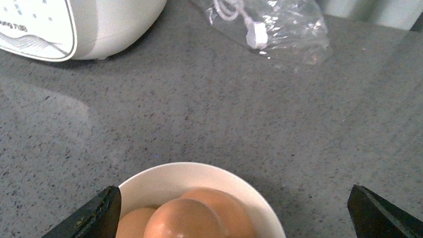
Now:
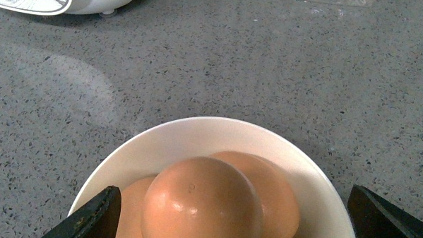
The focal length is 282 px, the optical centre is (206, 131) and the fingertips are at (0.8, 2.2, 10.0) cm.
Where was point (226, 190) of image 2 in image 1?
[202, 223]
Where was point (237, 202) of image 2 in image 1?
[209, 230]
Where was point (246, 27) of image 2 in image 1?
[220, 79]
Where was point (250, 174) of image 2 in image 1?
[218, 208]
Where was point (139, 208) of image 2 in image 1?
[137, 233]
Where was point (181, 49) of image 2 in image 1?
[165, 95]
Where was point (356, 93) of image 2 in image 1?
[305, 140]
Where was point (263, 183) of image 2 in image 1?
[227, 214]
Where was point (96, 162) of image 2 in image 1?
[93, 192]
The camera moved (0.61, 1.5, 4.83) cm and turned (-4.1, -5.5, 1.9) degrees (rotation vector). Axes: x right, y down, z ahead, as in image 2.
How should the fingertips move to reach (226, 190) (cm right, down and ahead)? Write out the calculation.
Match in image 1: (202, 223)
Lens distortion: small
With the camera's turn undone = (202, 223) rotated by (4.1, 5.5, -1.9) degrees = (232, 201)
Shift in y = 201 - 190 = 11 px
Pixels from centre = 201 - 131 = 70 px
Depth = (focal length · move down - pixels from centre · move ahead) / shift = (282 · 1.5 - 70 · 4.83) / 11 = (423 - 338.1) / 11 = 84.9 / 11 = 7.7 cm
Right of the camera = (x - centre x) · depth / focal length = (226 - 206) · 7.7 / 282 = 0.5 cm
Down from the camera = (y - centre y) · depth / focal length = (190 - 131) · 7.7 / 282 = 1.6 cm
Offset = (right, down, depth) - fingertips = (0.5, 1.6, 7.7) - (0.8, 2.2, 10.0) = (-0.3, -0.6, -2.3) cm
Between the fingers? maybe
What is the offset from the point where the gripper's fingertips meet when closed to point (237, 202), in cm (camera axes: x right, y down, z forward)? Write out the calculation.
Match in image 1: (209, 230)
Lens distortion: small
With the camera's turn undone = (209, 230) rotated by (4.1, 5.5, -1.9) degrees = (239, 208)
Shift in y = 208 - 202 = 6 px, too small to triangulate
Estimated depth ≈ 8.8 cm
Right of the camera = (x - centre x) · depth / focal length = (237 - 206) · 8.8 / 282 = 1.0 cm
Down from the camera = (y - centre y) · depth / focal length = (202 - 131) · 8.8 / 282 = 2.2 cm
Offset = (right, down, depth) - fingertips = (1.0, 2.2, 8.8) - (0.8, 2.2, 10.0) = (0.2, 0.0, -1.2) cm
Between the fingers? yes
